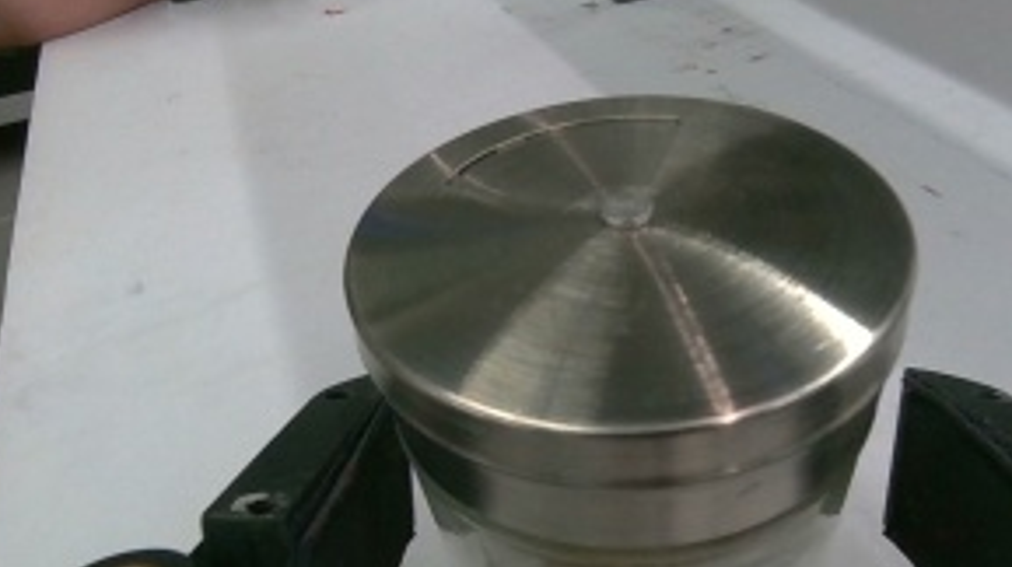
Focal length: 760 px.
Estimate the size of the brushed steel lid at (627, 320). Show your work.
Physical span ≈ 3.9 cm
Edge pixels: (355, 320), (901, 320)
Span in the image = 901 − 355 = 546 px
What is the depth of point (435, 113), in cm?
30.4
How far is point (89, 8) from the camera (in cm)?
41.0
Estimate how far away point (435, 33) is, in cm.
36.4
